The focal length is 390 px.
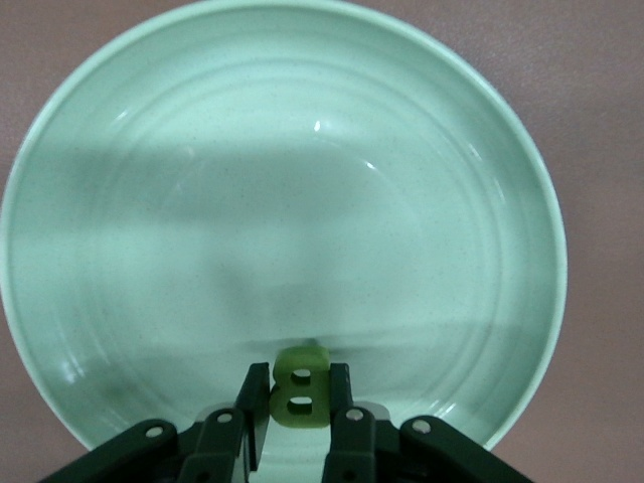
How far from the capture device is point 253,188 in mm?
146

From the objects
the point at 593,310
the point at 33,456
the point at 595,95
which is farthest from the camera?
the point at 33,456

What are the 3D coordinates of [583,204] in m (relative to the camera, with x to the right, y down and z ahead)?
(0.098, -0.015, 0.147)

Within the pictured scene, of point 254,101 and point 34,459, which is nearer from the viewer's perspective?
point 254,101

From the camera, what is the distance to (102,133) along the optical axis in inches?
5.34

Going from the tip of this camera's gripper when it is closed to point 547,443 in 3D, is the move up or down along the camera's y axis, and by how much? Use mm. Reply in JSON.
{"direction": "down", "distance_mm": 31}

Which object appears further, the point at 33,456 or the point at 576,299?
the point at 33,456

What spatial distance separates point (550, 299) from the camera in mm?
140

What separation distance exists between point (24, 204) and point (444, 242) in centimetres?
15.1

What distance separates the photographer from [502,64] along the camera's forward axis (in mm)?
136

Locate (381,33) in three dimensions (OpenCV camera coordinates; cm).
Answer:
(1.8, -6.5, 12.1)

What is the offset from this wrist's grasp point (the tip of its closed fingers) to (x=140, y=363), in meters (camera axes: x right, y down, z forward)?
(-0.067, -0.008, 0.000)

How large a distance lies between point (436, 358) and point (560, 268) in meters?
0.06

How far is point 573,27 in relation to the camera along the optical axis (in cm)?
13.2

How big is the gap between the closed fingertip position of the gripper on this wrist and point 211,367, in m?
0.04

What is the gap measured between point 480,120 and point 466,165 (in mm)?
16

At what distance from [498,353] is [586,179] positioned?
0.07 metres

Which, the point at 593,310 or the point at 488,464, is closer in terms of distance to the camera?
the point at 488,464

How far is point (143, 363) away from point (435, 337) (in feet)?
0.40

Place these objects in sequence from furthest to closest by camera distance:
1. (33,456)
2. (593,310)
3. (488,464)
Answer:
(33,456)
(593,310)
(488,464)

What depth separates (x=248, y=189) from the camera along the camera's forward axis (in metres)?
0.15

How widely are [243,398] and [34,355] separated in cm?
8.6

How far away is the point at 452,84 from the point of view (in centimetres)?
12.7

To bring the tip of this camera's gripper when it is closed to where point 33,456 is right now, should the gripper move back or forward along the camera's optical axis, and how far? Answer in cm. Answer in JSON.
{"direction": "forward", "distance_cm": 2.3}

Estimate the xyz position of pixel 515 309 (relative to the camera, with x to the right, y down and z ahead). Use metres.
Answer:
(0.072, 0.025, 0.146)

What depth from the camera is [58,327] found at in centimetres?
15.2

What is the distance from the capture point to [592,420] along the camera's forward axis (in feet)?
0.56
